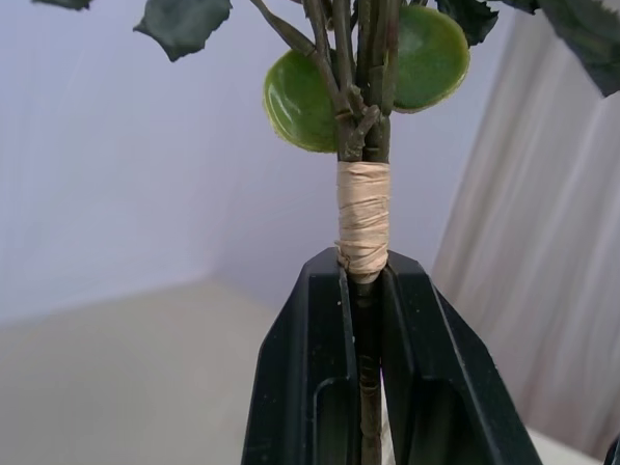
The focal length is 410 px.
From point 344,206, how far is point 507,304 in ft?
3.60

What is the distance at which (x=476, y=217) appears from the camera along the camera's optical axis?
3.491ft

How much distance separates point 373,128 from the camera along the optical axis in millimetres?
83

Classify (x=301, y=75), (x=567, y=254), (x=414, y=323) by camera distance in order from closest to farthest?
(x=414, y=323) < (x=301, y=75) < (x=567, y=254)

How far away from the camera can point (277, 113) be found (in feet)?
0.30

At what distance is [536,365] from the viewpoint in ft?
3.35

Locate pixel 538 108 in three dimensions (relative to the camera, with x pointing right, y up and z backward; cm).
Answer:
(56.0, 30.5, -98.7)

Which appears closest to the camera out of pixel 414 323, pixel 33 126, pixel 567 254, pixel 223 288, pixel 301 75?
pixel 414 323

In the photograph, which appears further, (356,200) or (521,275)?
(521,275)

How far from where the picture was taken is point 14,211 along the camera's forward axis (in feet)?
1.67

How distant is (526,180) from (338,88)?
1070 mm

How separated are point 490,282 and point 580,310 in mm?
210

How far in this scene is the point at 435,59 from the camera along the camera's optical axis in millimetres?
86

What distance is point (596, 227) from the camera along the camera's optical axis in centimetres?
94.7

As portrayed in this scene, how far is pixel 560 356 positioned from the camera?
995mm

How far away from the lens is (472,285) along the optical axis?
1.08 meters

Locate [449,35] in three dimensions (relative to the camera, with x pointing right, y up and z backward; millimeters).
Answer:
(30, 42, -86)

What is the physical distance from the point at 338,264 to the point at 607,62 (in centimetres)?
6.7

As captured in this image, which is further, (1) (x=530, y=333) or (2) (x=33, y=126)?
(1) (x=530, y=333)

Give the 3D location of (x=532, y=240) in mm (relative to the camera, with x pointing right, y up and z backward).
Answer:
(555, -19, -1008)

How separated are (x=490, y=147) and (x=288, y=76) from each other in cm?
107.3

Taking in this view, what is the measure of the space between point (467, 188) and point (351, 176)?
42.23 inches

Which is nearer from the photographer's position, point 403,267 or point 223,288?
point 403,267
